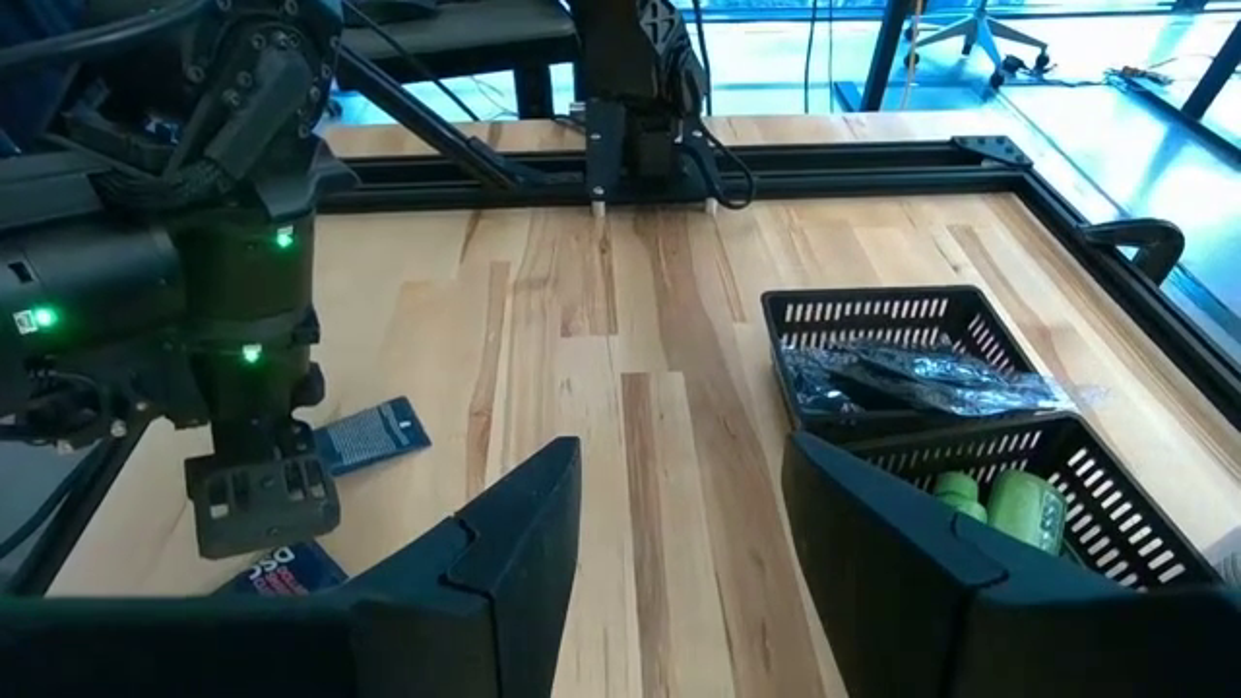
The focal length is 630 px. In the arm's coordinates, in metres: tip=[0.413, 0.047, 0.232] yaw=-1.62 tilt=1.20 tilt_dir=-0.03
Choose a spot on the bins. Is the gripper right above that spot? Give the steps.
Bins: pixel (883, 309)
Spot straight below the gripper: below the picture
Offset right in the picture ≈ 0.155 m
Offset up in the picture ≈ 0.280 m
Picture right, in the arm's axes = (cos(yaw), sin(yaw)) = (cos(-1.62), sin(-1.62)) = (-0.049, -0.999)
Picture up, in the arm's axes = (-sin(yaw), cos(yaw)) = (0.999, -0.049)
Move = offset right × picture right + offset up × picture up = 0.155 × (-0.049, -0.999) + 0.280 × (0.999, -0.049) = (0.272, -0.169) m
New position = tip + move = (0.413, 0.047) + (0.272, -0.169) = (0.685, -0.122) m
Distance to move = √(0.272² + (-0.169)²) = 0.320 m
Lined up (within 0.02 m)? 0.320 ≥ 0.02, so no
